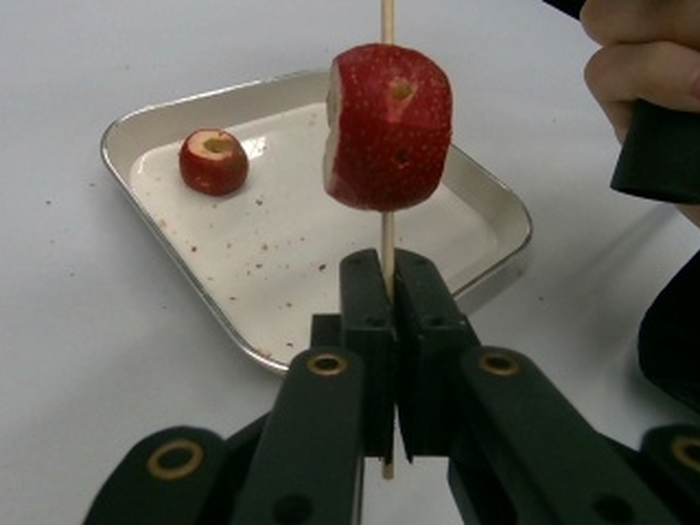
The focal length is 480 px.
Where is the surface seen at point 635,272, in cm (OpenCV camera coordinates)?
(14.1, 0.5, 23.9)

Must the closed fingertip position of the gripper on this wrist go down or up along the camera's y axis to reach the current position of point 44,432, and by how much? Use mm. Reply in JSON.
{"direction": "down", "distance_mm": 42}

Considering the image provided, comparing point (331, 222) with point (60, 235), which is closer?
point (60, 235)

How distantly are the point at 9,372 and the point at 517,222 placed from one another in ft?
0.676

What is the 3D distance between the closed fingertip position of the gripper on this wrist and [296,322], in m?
0.067

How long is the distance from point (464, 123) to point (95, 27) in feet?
0.761

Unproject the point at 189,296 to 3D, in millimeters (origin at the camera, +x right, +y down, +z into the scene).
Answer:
(-60, 12, 173)

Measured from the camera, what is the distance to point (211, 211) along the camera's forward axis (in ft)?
0.655

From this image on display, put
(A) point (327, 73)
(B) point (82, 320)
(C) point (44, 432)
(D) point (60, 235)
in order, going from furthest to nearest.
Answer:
(A) point (327, 73) → (D) point (60, 235) → (B) point (82, 320) → (C) point (44, 432)

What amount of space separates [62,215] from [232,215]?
6.7 centimetres

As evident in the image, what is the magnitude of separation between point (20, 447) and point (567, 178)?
28.7 centimetres

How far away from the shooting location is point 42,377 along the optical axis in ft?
0.470

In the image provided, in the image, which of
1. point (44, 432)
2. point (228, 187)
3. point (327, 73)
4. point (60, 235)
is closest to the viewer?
point (44, 432)

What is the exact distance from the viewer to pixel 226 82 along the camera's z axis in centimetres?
27.1

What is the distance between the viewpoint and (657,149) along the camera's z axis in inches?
5.29

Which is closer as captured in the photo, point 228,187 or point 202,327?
point 202,327

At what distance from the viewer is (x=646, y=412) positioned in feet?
0.609

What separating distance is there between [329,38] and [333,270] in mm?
214

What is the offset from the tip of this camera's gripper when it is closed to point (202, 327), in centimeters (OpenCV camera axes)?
(-5.8, 1.5, 5.3)

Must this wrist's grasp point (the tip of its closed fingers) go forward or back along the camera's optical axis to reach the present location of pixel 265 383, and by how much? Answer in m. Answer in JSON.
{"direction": "forward", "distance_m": 0.045}

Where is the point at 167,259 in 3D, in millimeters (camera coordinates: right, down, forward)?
(-71, -1, 182)

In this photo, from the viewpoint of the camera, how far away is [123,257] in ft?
0.585

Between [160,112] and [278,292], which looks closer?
[278,292]

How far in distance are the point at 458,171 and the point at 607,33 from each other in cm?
10.4

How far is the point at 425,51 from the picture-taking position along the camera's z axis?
0.354 metres

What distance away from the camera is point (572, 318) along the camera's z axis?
21.0 cm

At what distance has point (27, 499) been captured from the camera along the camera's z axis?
123mm
